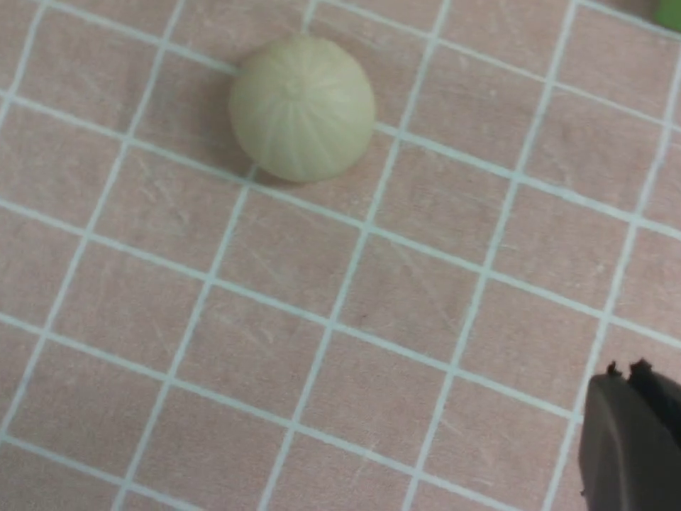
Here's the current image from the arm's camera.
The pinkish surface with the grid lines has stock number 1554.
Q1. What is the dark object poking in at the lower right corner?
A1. It looks like part of the robot's gripper, probably a finger.

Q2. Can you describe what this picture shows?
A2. A pale, rounded, ridged object that looks like a toy bun sits on a pinkish surface with light grid lines, with a bit of something green at the top right and a dark gripper part at the lower right.

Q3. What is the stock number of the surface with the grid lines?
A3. 1554

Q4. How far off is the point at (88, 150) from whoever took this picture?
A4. 10.1 in.

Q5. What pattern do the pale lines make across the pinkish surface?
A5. A grid of squares

